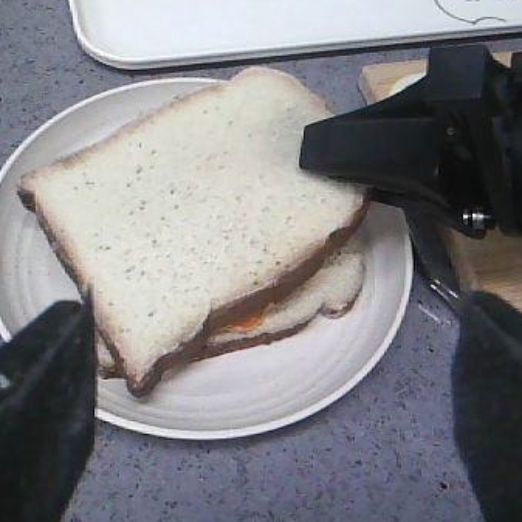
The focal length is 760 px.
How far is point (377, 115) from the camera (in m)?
0.31
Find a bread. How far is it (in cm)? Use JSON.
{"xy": [186, 220], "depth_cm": 32.3}
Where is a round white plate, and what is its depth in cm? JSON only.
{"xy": [262, 388], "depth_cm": 32.7}
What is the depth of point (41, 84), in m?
0.43
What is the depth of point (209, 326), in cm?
31.1
